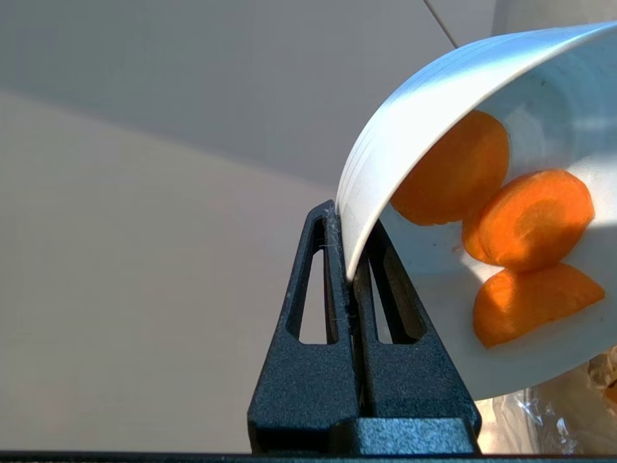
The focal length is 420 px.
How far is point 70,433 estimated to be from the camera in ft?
0.569

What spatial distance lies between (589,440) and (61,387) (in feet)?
0.926

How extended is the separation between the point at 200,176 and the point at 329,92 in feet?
0.412

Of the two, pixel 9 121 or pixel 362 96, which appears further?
pixel 362 96

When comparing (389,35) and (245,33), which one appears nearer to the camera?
(245,33)

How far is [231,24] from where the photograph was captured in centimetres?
22.1

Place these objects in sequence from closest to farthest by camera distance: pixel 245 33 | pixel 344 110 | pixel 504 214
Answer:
1. pixel 504 214
2. pixel 245 33
3. pixel 344 110

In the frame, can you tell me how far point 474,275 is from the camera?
0.172 metres

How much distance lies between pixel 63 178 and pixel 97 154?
1.7cm

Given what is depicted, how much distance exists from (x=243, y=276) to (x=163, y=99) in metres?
0.105

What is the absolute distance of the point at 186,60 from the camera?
0.202m

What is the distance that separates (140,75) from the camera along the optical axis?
185mm

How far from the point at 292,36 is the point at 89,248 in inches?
6.84

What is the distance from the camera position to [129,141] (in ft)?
0.602

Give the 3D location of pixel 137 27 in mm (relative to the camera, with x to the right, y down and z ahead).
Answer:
(-75, -89, 182)

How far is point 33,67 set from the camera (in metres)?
0.153

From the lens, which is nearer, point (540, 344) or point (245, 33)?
point (540, 344)

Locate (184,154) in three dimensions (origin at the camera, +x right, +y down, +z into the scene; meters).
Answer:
(-0.061, -0.038, 0.206)

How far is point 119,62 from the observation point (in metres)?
0.177

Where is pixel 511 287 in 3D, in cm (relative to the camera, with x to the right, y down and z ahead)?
(7.5, 2.1, 15.4)

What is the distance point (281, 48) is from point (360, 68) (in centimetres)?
8.8

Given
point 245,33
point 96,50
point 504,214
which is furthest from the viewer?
point 245,33

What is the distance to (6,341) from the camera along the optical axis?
0.153m
